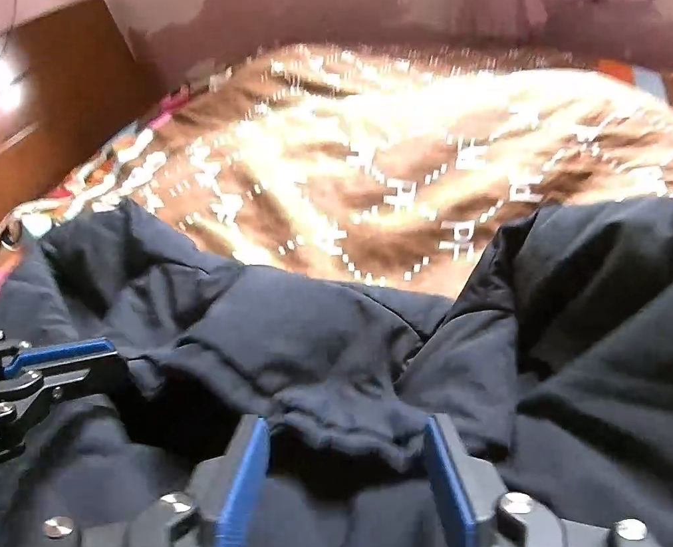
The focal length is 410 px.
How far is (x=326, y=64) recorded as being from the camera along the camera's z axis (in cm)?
74.5

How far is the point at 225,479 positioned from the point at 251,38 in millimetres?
1362

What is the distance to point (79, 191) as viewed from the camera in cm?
60.4

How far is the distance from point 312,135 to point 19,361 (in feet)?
1.277

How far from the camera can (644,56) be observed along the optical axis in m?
0.719

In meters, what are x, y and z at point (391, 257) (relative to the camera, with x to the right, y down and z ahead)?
(0.043, -0.013, 0.327)

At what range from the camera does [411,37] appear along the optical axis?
1.009m

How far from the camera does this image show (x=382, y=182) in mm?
390

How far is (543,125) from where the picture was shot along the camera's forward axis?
0.373 meters

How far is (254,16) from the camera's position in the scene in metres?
1.099

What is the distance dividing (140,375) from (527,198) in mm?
325

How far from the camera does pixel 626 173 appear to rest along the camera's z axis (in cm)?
29.1

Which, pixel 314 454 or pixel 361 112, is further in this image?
pixel 361 112

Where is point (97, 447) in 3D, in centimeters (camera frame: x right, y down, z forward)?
(-10.3, 7.1, 14.2)

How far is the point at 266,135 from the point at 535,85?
0.334 m

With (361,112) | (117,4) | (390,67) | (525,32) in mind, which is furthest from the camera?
(117,4)

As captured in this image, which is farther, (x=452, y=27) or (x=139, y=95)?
(x=139, y=95)

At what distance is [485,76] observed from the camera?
0.475 metres

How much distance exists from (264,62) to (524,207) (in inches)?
28.52

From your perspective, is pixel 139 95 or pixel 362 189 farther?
pixel 139 95

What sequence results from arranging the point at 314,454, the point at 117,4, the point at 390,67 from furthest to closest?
the point at 117,4 → the point at 390,67 → the point at 314,454

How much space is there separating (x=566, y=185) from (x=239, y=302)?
0.977 ft

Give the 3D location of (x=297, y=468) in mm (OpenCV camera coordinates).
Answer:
(-16, 76, 149)
